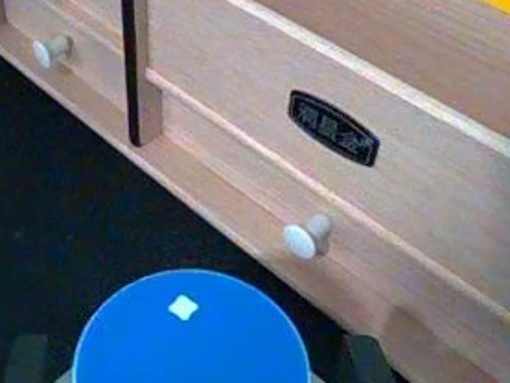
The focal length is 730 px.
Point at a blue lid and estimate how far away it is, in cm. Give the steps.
Location: (192, 367)
Edge pixels: (74, 380), (308, 380)
Apparent size = 308 - 74 = 234 px
Real size ≈ 5.2 cm
Distance = focal length * real size / apparent size = 730 * 5.2 / 234 = 16.2 cm
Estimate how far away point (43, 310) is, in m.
0.240
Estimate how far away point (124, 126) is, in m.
0.293
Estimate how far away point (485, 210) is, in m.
0.176
